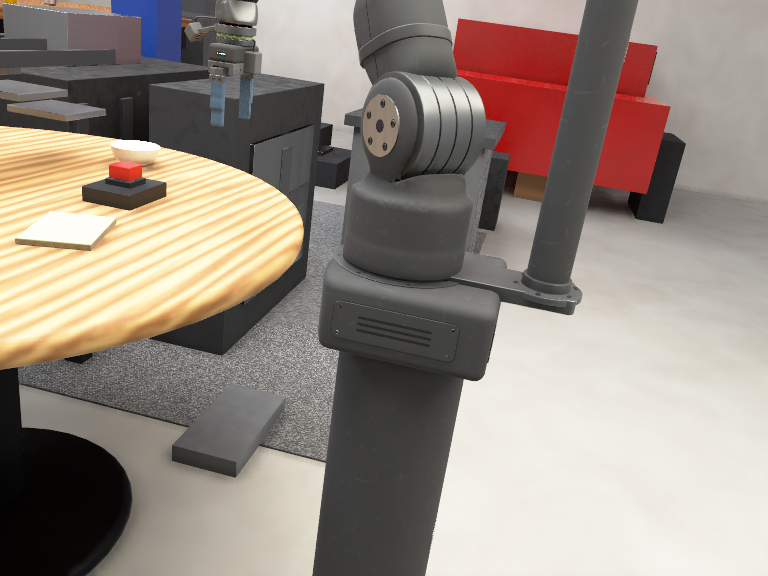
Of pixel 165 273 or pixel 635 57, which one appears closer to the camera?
pixel 165 273

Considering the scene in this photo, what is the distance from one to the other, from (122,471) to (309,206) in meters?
1.539

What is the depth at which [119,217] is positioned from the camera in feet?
4.003

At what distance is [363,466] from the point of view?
0.884 metres

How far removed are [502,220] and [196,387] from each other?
2915 millimetres

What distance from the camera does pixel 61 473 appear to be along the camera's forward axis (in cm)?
161.4

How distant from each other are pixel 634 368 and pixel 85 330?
2.308 meters

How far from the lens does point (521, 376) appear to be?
2492 millimetres

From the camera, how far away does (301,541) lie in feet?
5.167

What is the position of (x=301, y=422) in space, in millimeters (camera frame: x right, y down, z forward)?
(-242, 395, 2013)

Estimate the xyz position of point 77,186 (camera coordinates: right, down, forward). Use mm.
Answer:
(-611, -202, 1366)

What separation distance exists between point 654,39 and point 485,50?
1.980 meters

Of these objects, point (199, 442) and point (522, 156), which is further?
point (522, 156)

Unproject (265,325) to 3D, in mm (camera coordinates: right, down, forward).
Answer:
(-447, 142, 2588)

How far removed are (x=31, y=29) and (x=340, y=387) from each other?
79.57 inches

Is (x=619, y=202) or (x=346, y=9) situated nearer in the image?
(x=619, y=202)

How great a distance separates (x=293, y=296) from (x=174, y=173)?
4.444ft

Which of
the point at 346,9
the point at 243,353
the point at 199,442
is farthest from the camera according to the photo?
the point at 346,9

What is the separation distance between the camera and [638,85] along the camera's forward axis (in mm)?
5112

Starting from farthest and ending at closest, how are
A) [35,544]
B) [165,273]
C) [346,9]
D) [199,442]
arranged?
[346,9]
[199,442]
[35,544]
[165,273]

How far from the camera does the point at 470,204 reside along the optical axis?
811 millimetres

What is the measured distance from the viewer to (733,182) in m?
6.474

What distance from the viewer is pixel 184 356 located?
2.287 meters
